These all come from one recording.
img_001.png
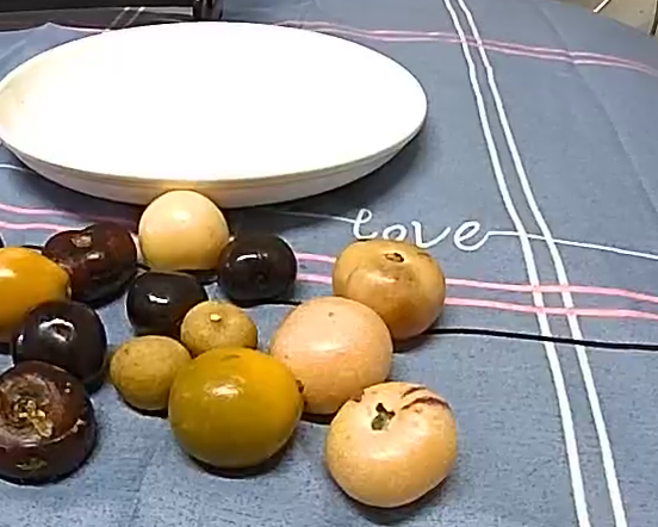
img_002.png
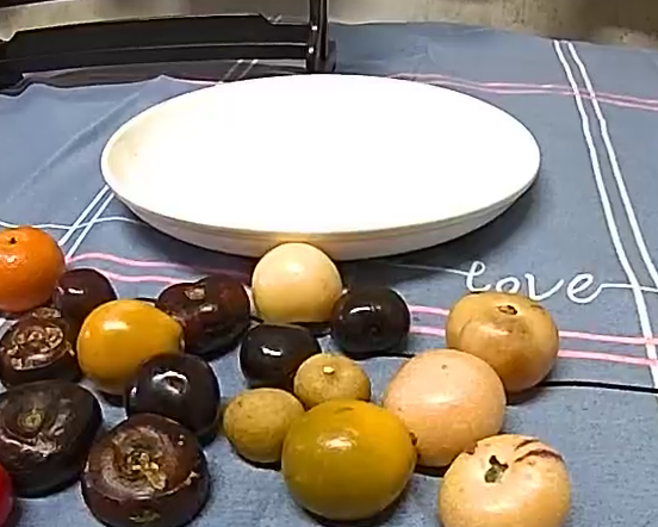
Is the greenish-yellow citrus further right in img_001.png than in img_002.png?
no
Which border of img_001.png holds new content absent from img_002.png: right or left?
right
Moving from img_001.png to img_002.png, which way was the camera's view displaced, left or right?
left
